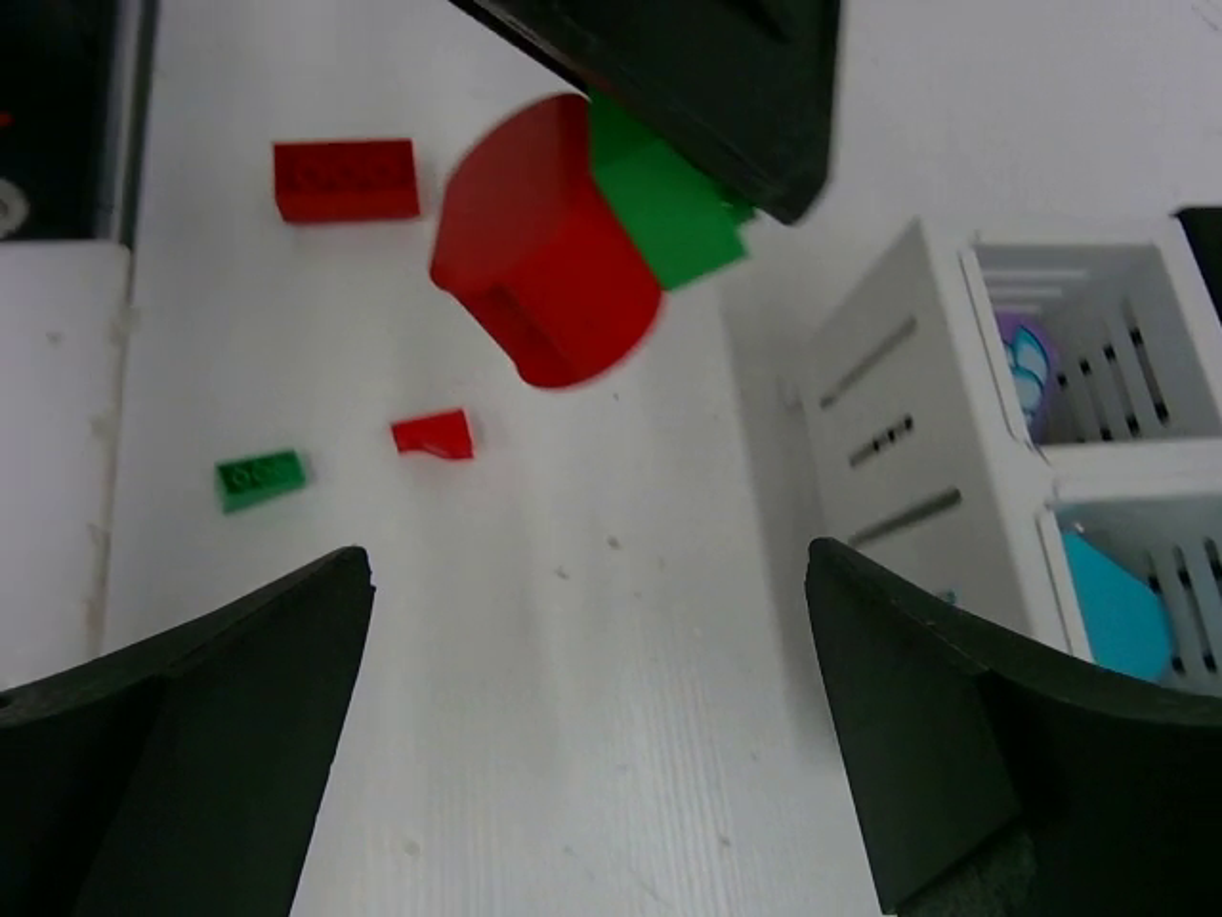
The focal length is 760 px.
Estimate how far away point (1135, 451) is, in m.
0.234
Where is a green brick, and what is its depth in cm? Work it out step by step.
Location: (256, 478)
Opposite edges: (219, 489), (302, 468)
Apparent span = sqrt((302 - 219)^2 + (489 - 468)^2) = 86 px
Physical span ≈ 3.3 cm
Depth = focal length * physical span / apparent span = 760 * 3.3 / 86 = 29.2 cm
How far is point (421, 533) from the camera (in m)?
0.321
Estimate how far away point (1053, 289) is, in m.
0.287
